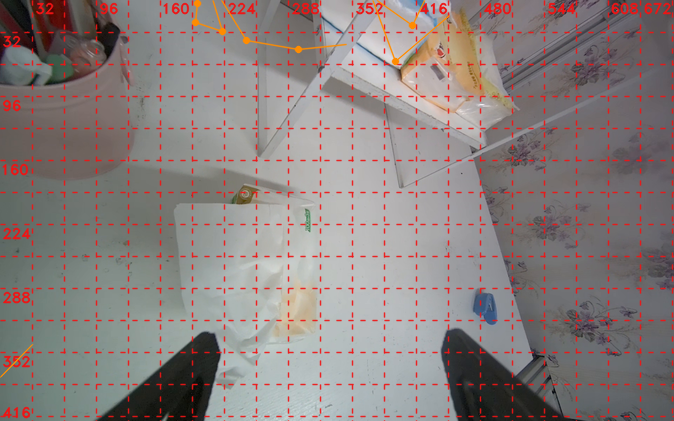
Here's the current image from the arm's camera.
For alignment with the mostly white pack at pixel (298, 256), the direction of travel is left.
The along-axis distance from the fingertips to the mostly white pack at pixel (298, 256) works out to 141mm.
